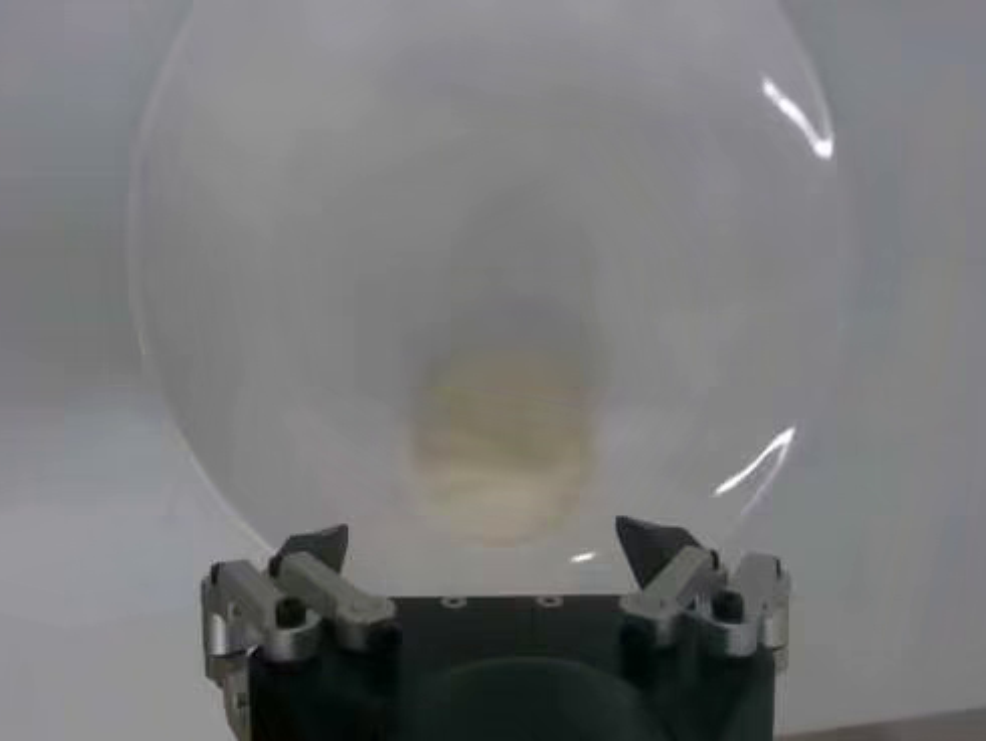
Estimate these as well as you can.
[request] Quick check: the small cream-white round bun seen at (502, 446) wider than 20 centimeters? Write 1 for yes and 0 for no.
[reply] 0
